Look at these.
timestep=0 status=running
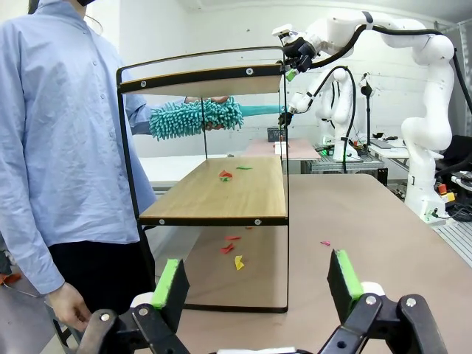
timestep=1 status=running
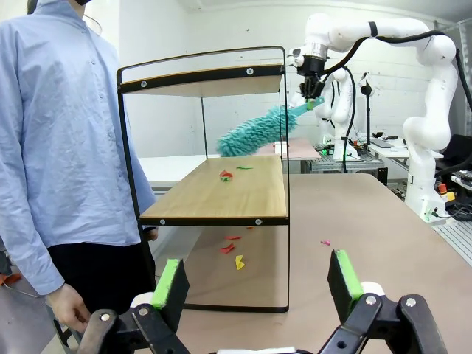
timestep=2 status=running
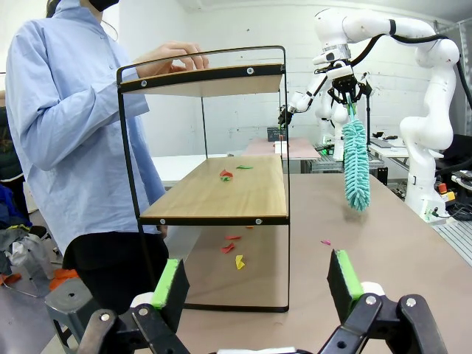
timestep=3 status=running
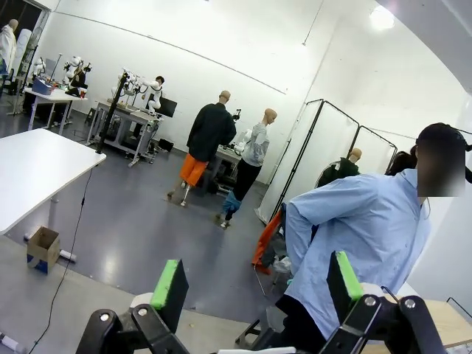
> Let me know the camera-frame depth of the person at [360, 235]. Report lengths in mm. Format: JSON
{"answer_mm": 758}
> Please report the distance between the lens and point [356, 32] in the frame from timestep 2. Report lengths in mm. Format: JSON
{"answer_mm": 641}
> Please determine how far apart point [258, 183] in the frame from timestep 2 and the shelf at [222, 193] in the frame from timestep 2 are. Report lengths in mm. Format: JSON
{"answer_mm": 72}
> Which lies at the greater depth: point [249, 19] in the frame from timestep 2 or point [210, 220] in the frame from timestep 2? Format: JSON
{"answer": "point [249, 19] in the frame from timestep 2"}
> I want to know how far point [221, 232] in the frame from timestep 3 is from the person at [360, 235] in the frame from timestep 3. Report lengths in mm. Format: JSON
{"answer_mm": 3058}
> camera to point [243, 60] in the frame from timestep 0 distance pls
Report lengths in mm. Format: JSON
{"answer_mm": 3242}
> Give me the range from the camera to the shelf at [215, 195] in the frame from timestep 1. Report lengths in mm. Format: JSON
{"answer_mm": 410}
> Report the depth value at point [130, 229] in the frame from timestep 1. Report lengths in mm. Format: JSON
{"answer_mm": 542}
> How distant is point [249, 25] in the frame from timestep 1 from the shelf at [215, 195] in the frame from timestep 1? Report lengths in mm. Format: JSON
{"answer_mm": 3502}
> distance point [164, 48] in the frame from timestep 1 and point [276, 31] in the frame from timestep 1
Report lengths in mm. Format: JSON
{"answer_mm": 1585}
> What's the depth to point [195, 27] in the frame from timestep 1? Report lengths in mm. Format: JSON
{"answer_mm": 3146}
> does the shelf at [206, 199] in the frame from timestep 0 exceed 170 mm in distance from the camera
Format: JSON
{"answer": true}
